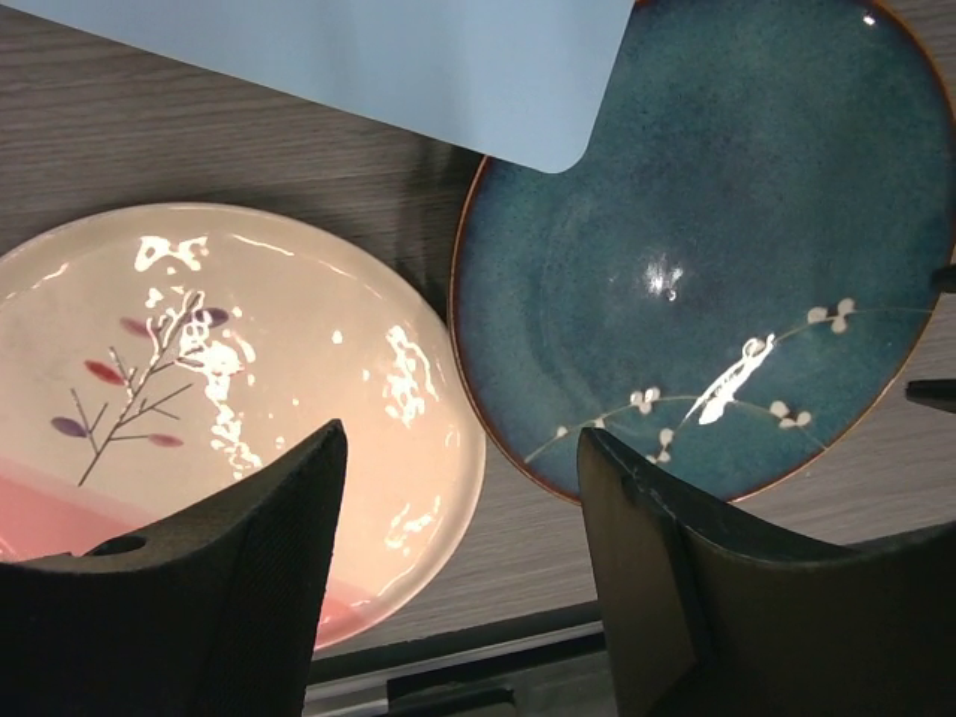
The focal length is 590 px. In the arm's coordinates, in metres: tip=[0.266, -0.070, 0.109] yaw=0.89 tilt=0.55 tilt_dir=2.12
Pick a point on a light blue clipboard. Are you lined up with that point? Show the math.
Light blue clipboard: pixel (499, 78)
Where the gripper would land: (423, 330)
Error right in the picture ≈ 0.024 m
Error up in the picture ≈ 0.089 m
Picture right, in the arm's axes = (cos(yaw), sin(yaw)) = (cos(0.89), sin(0.89)) = (0.629, 0.777)
Picture up, in the arm's axes = (-sin(yaw), cos(yaw)) = (-0.777, 0.629)
Move = error right · picture right + error up · picture up = 0.024 · (0.629, 0.777) + 0.089 · (-0.777, 0.629) = (-0.054, 0.075) m
Goal = tip + move = (0.266, -0.070) + (-0.054, 0.075) = (0.212, 0.005) m
Length of the move = √((-0.054)² + 0.075²) = 0.092 m
Lined up (within 0.02 m)? 0.092 ≥ 0.02, so no
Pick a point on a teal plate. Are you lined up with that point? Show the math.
Teal plate: pixel (708, 292)
Where the gripper would land: (423, 330)
Error right in the picture ≈ 0.124 m
Error up in the picture ≈ 0.009 m
Picture right, in the arm's axes = (cos(yaw), sin(yaw)) = (cos(0.89), sin(0.89)) = (0.629, 0.777)
Picture up, in the arm's axes = (-sin(yaw), cos(yaw)) = (-0.777, 0.629)
Move = error right · picture right + error up · picture up = 0.124 · (0.629, 0.777) + 0.009 · (-0.777, 0.629) = (0.071, 0.102) m
Goal = tip + move = (0.266, -0.070) + (0.071, 0.102) = (0.337, 0.032) m
Length of the move = √(0.071² + 0.102²) = 0.124 m
Lined up (within 0.02 m)? 0.124 ≥ 0.02, so no
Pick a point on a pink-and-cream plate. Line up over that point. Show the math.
Pink-and-cream plate: pixel (181, 339)
Where the gripper would land: (423, 330)
Error right in the picture ≈ -0.090 m
Error up in the picture ≈ 0.002 m
Picture right, in the arm's axes = (cos(yaw), sin(yaw)) = (cos(0.89), sin(0.89)) = (0.629, 0.777)
Picture up, in the arm's axes = (-sin(yaw), cos(yaw)) = (-0.777, 0.629)
Move = error right · picture right + error up · picture up = -0.090 · (0.629, 0.777) + 0.002 · (-0.777, 0.629) = (-0.058, -0.069) m
Goal = tip + move = (0.266, -0.070) + (-0.058, -0.069) = (0.208, -0.139) m
Length of the move = √((-0.058)² + (-0.069)²) = 0.090 m
Lined up before the move (within 0.02 m)? 0.090 ≥ 0.02, so no
